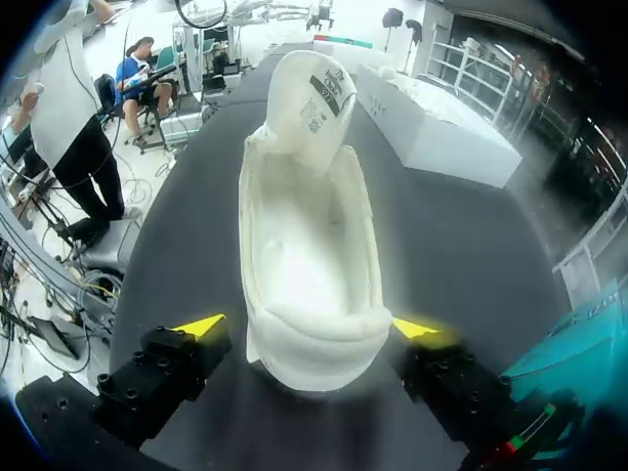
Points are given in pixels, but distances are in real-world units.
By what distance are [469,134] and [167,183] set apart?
46.4 centimetres

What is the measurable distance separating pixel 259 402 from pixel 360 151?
352 millimetres

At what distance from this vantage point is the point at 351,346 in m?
0.078

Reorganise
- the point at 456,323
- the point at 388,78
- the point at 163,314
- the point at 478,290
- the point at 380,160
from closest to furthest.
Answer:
the point at 163,314, the point at 456,323, the point at 478,290, the point at 380,160, the point at 388,78

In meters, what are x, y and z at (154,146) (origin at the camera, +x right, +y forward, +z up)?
(-1.576, 1.583, 0.894)

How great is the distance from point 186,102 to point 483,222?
203.9cm

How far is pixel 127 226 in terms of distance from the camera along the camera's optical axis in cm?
69.2

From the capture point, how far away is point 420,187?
0.945ft

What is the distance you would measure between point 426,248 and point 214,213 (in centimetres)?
24.4

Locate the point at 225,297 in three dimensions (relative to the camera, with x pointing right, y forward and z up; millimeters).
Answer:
(-77, 173, -54)

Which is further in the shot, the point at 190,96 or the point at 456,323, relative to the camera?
the point at 190,96

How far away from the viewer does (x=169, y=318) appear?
0.152m

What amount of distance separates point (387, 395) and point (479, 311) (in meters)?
0.144

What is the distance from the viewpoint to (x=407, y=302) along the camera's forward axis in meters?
0.185

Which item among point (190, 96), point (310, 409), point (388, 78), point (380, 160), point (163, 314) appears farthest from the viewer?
point (190, 96)

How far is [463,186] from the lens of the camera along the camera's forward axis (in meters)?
0.313

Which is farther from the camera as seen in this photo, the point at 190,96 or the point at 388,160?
the point at 190,96

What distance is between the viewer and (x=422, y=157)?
29.6 cm

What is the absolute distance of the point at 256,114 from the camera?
39.0 centimetres

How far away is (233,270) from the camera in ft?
0.617

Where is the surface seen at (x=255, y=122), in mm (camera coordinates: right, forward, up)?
(-110, 365, 218)

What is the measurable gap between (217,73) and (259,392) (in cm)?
378.3

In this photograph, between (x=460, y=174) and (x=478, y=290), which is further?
(x=460, y=174)
